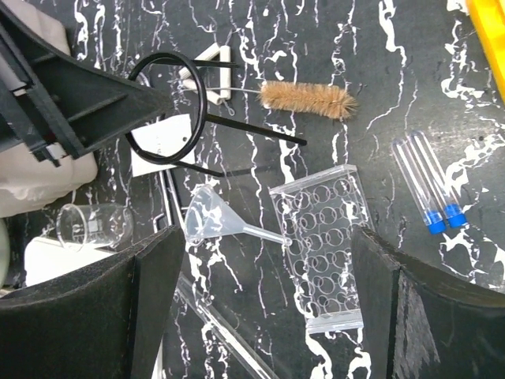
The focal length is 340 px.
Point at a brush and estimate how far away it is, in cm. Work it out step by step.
Location: (325, 100)
Opposite edges: (279, 110), (284, 82)
Apparent size = √((284 - 279)² + (110 - 82)²) = 28 px
Physical size ≈ 2.6 cm
Distance = focal length × physical size / apparent size = 340 × 2.6 / 28 = 31.6 cm
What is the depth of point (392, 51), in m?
0.292
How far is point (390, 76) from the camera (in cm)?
29.4
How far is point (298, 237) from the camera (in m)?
0.337
